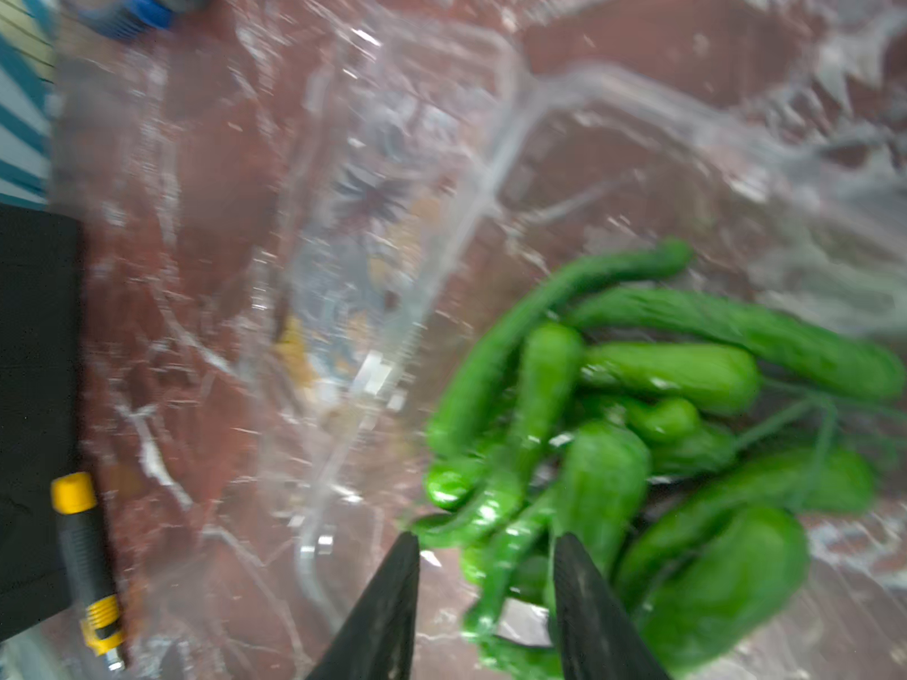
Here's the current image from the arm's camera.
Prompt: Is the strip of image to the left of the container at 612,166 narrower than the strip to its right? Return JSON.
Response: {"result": "no"}

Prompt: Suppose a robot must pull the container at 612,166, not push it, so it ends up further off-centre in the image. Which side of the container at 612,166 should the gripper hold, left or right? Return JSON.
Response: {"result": "right"}

